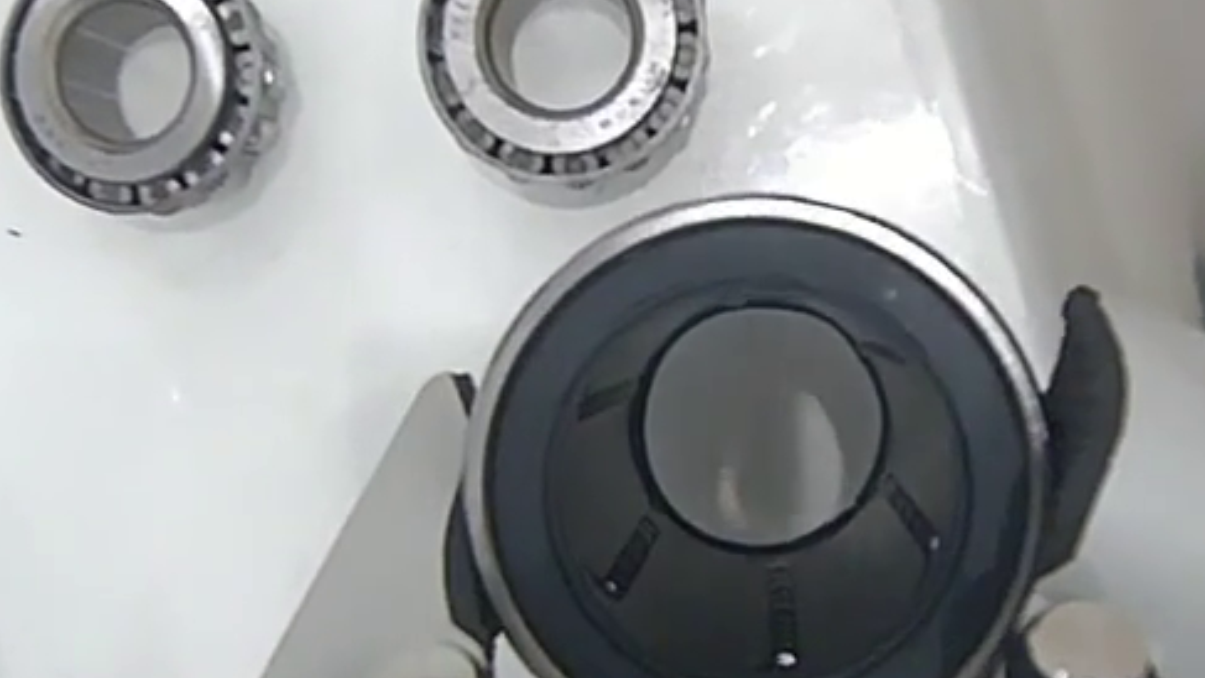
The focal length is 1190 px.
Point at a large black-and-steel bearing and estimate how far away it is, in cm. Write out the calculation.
Pixel: (741, 649)
Edge pixels: (466, 487), (1045, 487)
Size in the image = 1045 - 466 = 579 px
Real size ~ 5.2 cm
Depth = focal length * real size / size in the image = 1190 * 5.2 / 579 = 10.7 cm
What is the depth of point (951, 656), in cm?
10.4
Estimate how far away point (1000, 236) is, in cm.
16.7
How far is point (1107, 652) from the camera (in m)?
0.09
